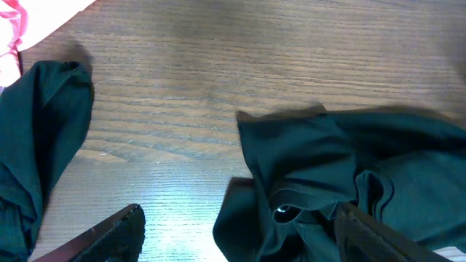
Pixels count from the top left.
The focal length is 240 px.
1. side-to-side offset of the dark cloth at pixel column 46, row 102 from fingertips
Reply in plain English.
That's 6.5 inches left.
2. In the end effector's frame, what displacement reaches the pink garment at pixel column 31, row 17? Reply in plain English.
It's 8.1 inches left, 2.8 inches up and 7.6 inches forward.
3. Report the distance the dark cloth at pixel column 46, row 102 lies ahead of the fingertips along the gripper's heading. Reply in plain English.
Approximately 4.9 inches.
